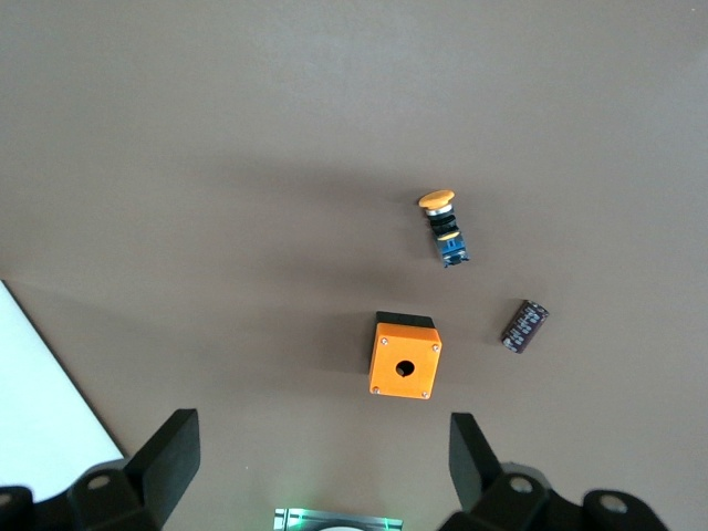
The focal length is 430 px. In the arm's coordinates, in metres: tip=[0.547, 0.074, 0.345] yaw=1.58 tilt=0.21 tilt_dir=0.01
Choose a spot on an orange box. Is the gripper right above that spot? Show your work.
Orange box: at (406, 342)
Going straight down, the gripper lands at: (343, 223)
Gap right in the picture ≈ 0.069 m
Gap up in the picture ≈ -0.125 m
Picture right, in the arm's axes = (cos(yaw), sin(yaw)) = (cos(1.58), sin(1.58)) = (-0.009, 1.000)
Picture up, in the arm's axes = (-sin(yaw), cos(yaw)) = (-1.000, -0.009)
Move = gap right × picture right + gap up × picture up = 0.069 × (-0.009, 1.000) + (-0.125) × (-1.000, -0.009) = (0.124, 0.070) m
Target = tip + move = (0.547, 0.074) + (0.124, 0.070) = (0.671, 0.144) m
Length of the move = √(0.124² + 0.070²) = 0.142 m
Lined up (within 0.02 m)? 0.142 ≥ 0.02, so no
